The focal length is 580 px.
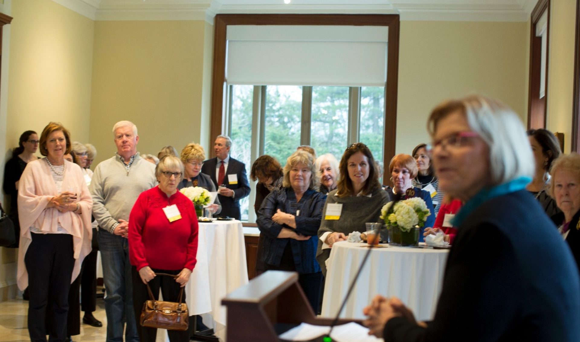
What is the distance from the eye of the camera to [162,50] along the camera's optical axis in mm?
8008

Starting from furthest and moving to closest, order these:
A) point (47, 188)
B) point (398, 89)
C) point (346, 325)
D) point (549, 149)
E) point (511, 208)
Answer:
1. point (398, 89)
2. point (47, 188)
3. point (549, 149)
4. point (346, 325)
5. point (511, 208)

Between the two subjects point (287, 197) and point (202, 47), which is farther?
point (202, 47)

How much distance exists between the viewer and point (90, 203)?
4309mm

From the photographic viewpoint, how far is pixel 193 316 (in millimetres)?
4438

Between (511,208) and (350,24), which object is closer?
(511,208)

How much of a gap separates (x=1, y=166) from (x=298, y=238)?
3.71 m

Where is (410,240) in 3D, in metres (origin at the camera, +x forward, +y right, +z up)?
(3.52, 0.73, -0.42)

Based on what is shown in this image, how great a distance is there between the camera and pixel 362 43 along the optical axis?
789 centimetres

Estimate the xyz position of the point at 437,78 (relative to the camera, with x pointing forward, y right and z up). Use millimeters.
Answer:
(7492, 1902, 1192)

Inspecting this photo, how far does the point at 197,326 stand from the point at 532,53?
5027 millimetres

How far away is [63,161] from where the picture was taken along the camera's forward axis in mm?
4371

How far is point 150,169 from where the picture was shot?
14.6 ft

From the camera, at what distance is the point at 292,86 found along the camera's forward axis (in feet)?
27.3

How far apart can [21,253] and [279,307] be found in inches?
125

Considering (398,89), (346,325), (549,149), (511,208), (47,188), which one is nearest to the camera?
(511,208)

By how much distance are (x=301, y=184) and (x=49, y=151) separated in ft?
6.12

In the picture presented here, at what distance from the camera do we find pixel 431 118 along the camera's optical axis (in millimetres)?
1281

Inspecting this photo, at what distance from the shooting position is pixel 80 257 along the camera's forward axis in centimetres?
429

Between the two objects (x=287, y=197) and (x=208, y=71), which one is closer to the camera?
(x=287, y=197)

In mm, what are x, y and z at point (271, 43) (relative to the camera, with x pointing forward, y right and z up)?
(8031, -257, 1766)

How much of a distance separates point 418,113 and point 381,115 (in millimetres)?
728

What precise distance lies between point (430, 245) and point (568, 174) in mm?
1146
